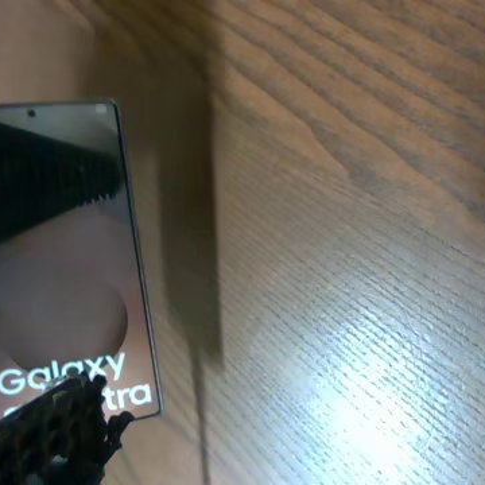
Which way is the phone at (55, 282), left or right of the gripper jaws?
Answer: left
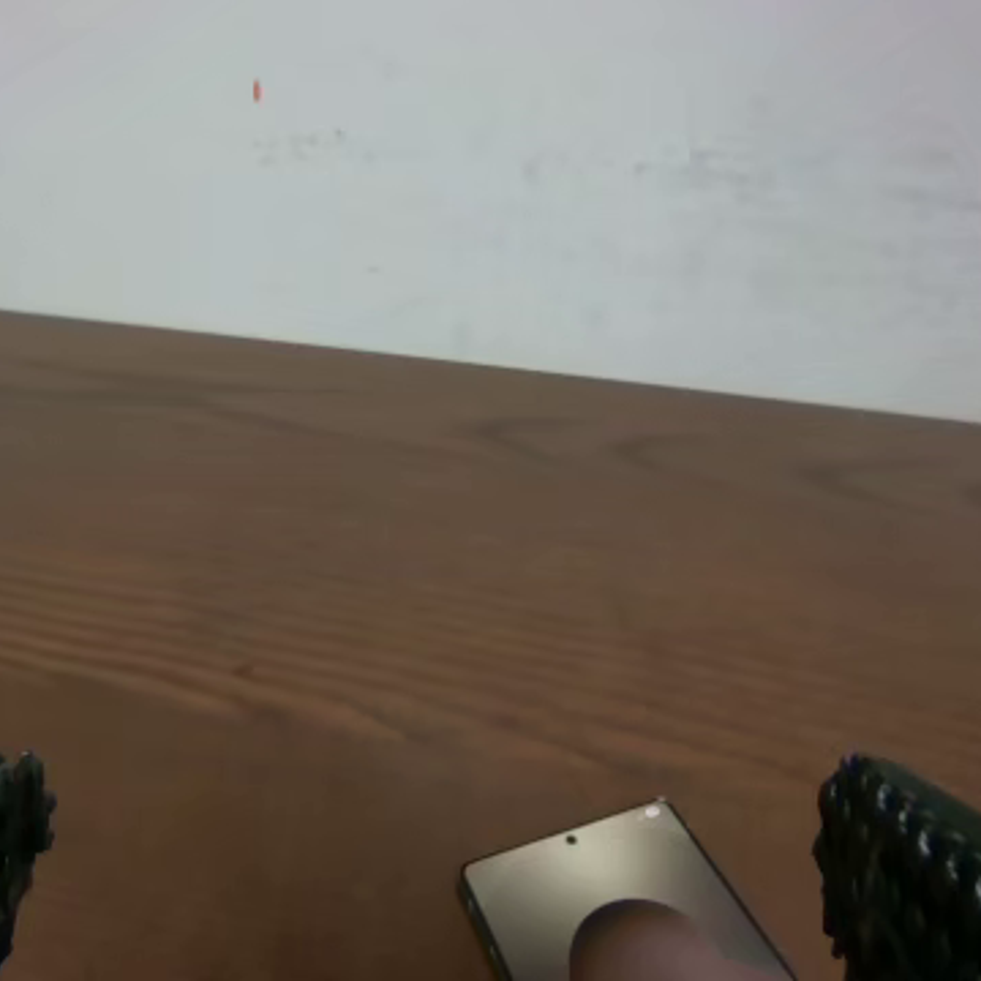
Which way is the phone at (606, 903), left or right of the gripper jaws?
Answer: right
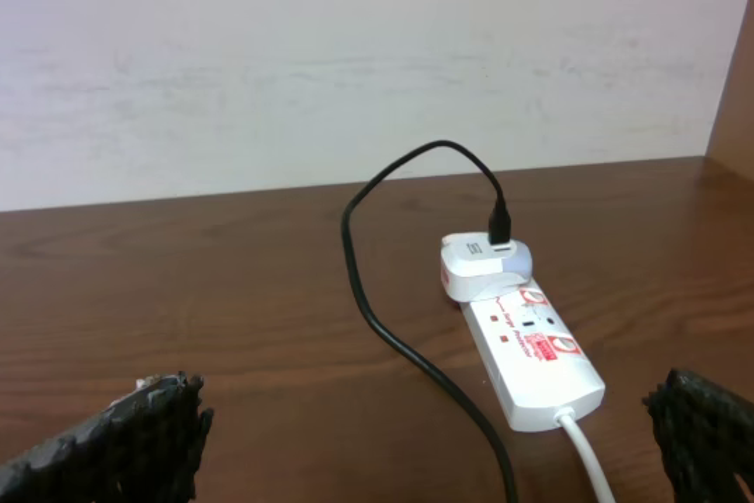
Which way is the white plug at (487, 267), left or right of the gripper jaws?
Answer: right
